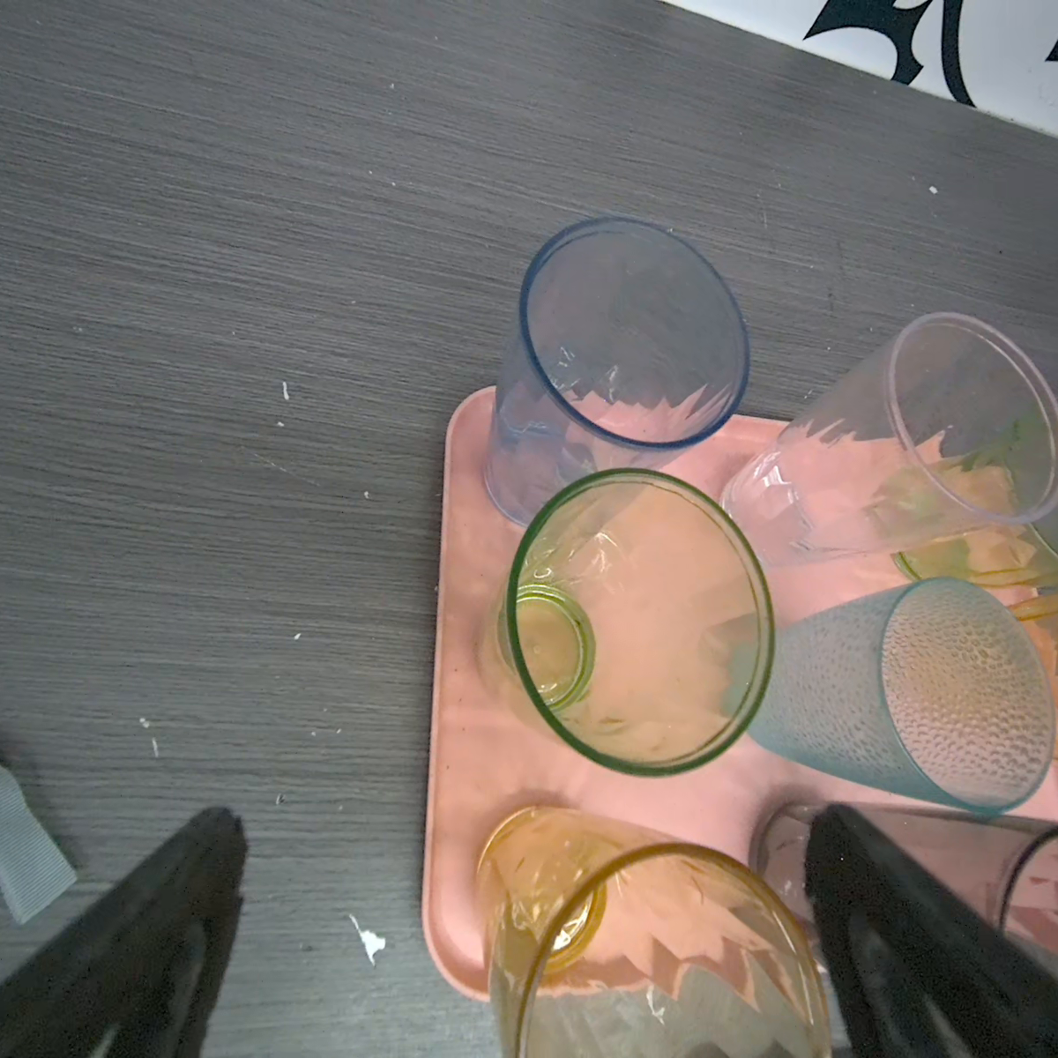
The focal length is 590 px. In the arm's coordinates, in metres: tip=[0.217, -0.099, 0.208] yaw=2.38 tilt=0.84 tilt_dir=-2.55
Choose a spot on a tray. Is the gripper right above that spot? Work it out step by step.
Tray: pixel (502, 769)
Spot straight below the gripper: (414, 773)
Offset right in the image ≈ 0.040 m
Offset up in the image ≈ 0.001 m
Image right, in the arm's axes = (cos(yaw), sin(yaw)) = (cos(2.38), sin(2.38)) = (-0.724, 0.690)
Image up, in the arm's axes = (-sin(yaw), cos(yaw)) = (-0.690, -0.724)
Move = offset right × image right + offset up × image up = 0.040 × (-0.724, 0.690) + 0.001 × (-0.690, -0.724) = (-0.030, 0.027) m
New position = tip + move = (0.217, -0.099) + (-0.030, 0.027) = (0.187, -0.072) m
Distance to move = √((-0.030)² + 0.027²) = 0.040 m
Lined up (within 0.02 m)? 0.040 ≥ 0.02, so no
